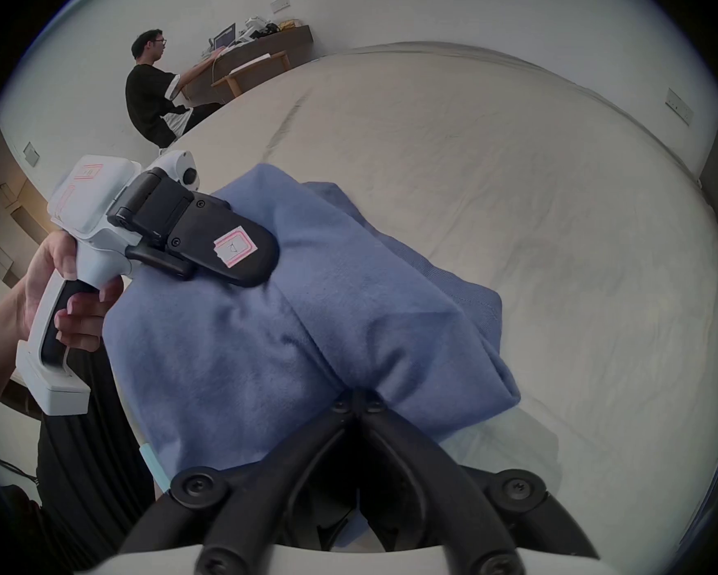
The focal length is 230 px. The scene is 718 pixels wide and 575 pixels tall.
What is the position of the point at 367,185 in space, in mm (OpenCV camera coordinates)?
(7, -89, 190)

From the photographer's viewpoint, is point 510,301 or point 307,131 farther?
point 307,131

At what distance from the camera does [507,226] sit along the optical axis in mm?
145

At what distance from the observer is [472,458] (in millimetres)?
90

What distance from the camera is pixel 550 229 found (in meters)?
0.137

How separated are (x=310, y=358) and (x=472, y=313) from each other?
0.295 feet

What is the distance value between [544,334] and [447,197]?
12.3 centimetres

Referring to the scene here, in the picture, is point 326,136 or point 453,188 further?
point 326,136

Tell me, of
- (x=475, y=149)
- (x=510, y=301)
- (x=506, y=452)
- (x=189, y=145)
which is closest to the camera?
(x=506, y=452)

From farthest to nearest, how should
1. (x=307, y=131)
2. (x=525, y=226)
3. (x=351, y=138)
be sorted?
(x=307, y=131)
(x=351, y=138)
(x=525, y=226)

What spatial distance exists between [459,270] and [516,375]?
0.072 m

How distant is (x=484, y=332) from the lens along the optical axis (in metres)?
0.111

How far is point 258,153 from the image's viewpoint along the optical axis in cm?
27.3

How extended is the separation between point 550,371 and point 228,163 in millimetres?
433

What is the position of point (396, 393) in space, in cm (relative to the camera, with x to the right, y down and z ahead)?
(1.7, 5.0, 10.1)

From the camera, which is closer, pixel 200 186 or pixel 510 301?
pixel 510 301

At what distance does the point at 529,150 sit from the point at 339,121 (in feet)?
0.813

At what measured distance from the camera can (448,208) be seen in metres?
0.162

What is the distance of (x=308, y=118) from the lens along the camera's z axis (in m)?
0.302

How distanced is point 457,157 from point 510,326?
168mm

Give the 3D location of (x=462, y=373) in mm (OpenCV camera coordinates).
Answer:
(49, 41, 99)

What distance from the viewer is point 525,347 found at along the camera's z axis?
0.108m

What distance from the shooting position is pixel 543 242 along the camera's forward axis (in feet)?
0.439
